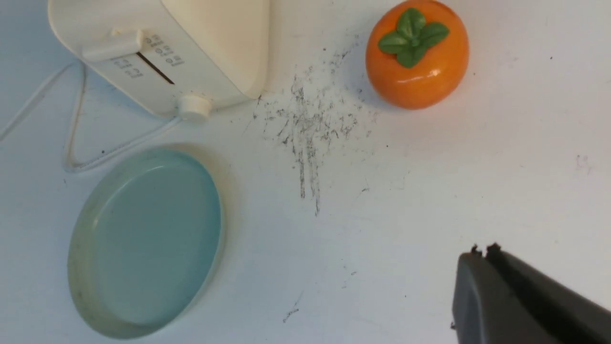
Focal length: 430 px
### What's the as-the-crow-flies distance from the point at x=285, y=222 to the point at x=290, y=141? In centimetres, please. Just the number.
8.3

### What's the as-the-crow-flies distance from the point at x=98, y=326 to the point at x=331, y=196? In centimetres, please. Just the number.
26.2

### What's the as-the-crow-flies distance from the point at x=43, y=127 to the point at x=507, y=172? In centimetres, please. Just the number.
59.5

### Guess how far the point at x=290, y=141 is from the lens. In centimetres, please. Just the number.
42.9

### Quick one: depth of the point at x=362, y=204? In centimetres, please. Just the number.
37.7

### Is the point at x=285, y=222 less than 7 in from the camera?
no

